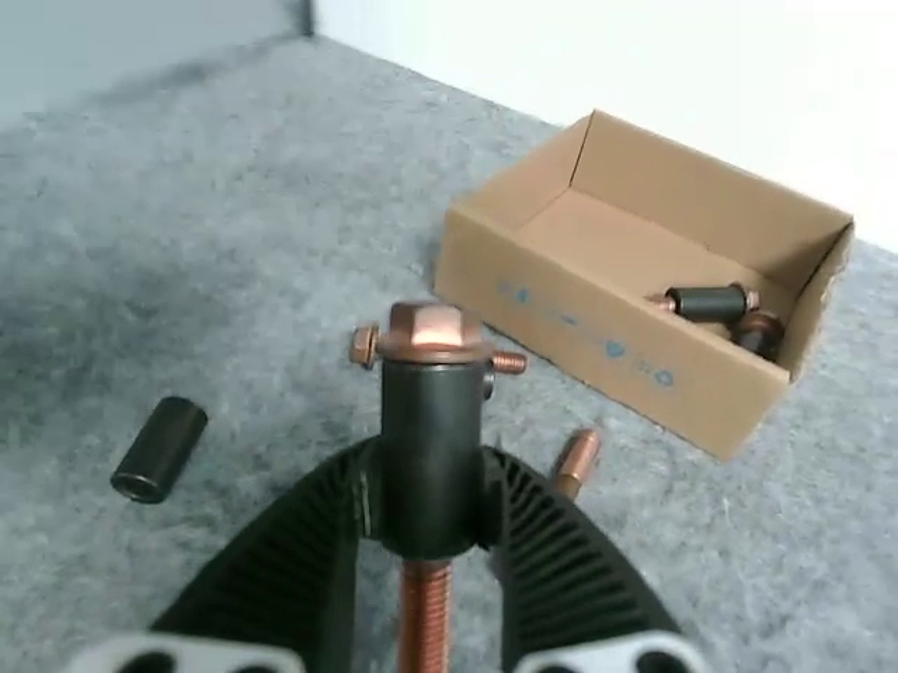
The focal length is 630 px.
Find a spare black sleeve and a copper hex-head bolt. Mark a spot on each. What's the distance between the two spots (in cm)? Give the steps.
Spare black sleeve: pixel (159, 446), depth: about 21.2 cm
Copper hex-head bolt: pixel (428, 330), depth: about 10.4 cm
Offset in the image plane: about 10.3 cm
Depth offset = 21.2 - 10.4 = 10.8 cm
Total distance = sqrt(offset in the image plane^2 + depth offset^2) = sqrt(10.3^2 + 10.8^2) = 14.9 cm
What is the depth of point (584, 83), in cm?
44.1
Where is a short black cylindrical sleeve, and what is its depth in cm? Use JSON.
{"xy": [428, 435], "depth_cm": 10.7}
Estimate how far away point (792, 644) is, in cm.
20.6
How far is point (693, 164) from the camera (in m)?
0.343
